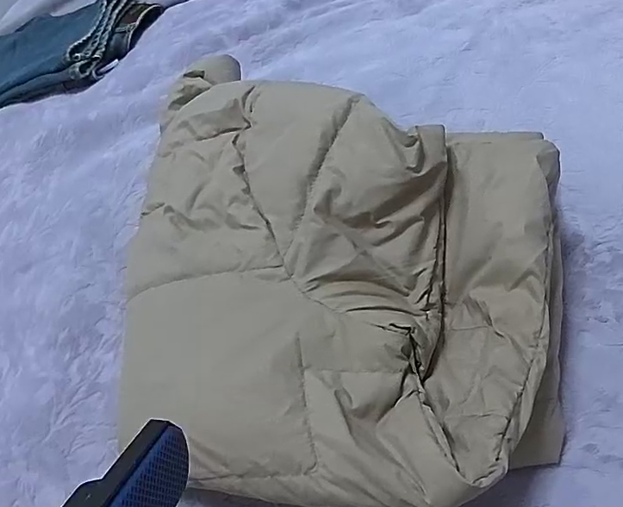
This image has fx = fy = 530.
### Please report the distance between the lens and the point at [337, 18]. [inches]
around 23 inches

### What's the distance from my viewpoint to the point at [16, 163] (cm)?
around 58 centimeters

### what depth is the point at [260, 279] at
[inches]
around 12 inches

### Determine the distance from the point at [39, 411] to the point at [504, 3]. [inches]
around 24 inches

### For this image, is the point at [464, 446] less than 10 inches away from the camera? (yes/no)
yes

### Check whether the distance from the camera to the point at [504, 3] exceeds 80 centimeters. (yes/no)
no

